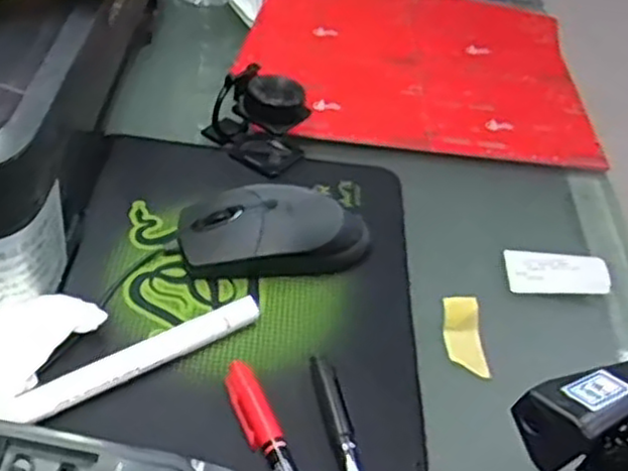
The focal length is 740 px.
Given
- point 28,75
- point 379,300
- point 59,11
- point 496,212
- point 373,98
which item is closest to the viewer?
point 28,75

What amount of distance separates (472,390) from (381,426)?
6.4cm

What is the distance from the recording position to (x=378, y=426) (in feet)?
1.19

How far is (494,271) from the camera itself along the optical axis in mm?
464

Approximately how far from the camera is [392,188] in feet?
1.64

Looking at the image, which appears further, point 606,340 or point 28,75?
point 606,340

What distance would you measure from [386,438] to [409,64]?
34.9cm

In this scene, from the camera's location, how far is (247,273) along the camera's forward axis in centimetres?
42.2

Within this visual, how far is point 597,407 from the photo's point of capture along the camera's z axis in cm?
30.2

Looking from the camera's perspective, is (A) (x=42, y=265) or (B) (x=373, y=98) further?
(B) (x=373, y=98)

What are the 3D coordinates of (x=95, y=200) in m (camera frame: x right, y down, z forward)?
(-0.137, -0.022, 0.453)

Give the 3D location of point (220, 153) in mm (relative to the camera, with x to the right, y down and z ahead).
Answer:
(-65, -56, 508)

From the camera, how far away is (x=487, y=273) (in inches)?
18.10

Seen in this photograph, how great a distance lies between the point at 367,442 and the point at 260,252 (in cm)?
11.7

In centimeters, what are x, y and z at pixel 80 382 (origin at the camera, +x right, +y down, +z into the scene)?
(-11.2, 7.0, 34.7)

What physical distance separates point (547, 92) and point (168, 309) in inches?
14.98

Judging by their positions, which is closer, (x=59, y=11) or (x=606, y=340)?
(x=59, y=11)

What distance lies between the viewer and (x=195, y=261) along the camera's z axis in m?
0.41

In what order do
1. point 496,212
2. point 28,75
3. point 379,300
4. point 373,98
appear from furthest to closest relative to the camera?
point 373,98 > point 496,212 > point 379,300 > point 28,75

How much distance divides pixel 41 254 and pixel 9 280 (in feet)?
0.07

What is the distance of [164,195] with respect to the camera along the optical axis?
1.526 ft

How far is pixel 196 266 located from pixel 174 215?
52mm

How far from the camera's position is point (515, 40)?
67.4cm
